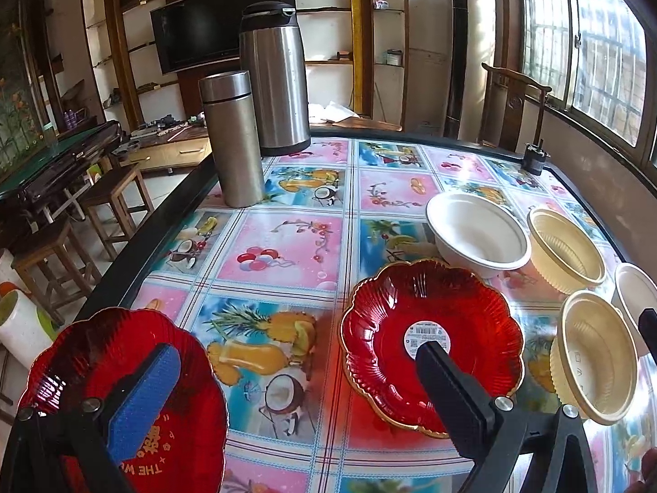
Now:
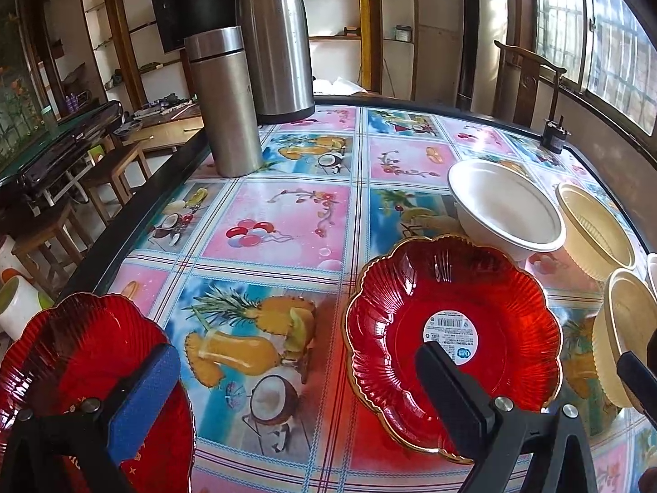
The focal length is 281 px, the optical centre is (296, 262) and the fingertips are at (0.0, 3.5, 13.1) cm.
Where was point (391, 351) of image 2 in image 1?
[378, 353]
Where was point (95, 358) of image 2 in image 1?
[123, 365]
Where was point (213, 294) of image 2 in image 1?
[229, 310]
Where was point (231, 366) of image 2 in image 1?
[248, 368]
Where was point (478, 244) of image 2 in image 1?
[451, 265]
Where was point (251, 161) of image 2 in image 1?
[256, 194]
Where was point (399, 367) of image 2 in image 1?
[384, 365]
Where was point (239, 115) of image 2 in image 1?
[246, 154]
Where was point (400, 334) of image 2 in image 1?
[385, 340]
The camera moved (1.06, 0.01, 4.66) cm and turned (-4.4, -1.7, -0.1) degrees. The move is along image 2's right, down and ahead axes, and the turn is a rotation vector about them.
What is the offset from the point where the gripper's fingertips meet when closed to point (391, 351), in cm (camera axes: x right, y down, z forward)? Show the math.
Same point in image 1: (378, 353)
Lens distortion: small
With the camera's turn undone = (378, 353) rotated by (4.4, 1.7, 0.1) degrees = (385, 331)
Disparity in y = 331 - 351 = -20 px
Pixels from centre = 331 - 262 = 69 px
Depth = (focal length · move down - pixels from centre · move ahead) / disparity = (281 · 0.01 - 69 · 4.66) / (-20) = (2.81 - 321.54) / (-20) = -318.73 / (-20) = 15.9 cm
Right of the camera ≈ 5.9 cm
Down from the camera ≈ 5.5 cm
Offset = (right, down, depth) - fingertips = (5.9, 5.5, 15.9) - (0.0, 3.5, 13.1) = (5.9, 2.0, 2.8) cm
Between the fingers? no
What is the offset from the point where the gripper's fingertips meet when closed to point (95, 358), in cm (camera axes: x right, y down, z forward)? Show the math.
Same point in image 1: (123, 365)
Lens distortion: too large to triangulate
Estimated depth ≈ 16.6 cm
Right of the camera ≈ -15.5 cm
Down from the camera ≈ 7.4 cm
Offset = (right, down, depth) - fingertips = (-15.5, 7.4, 16.6) - (0.0, 3.5, 13.1) = (-15.5, 3.9, 3.5) cm
Between the fingers? no
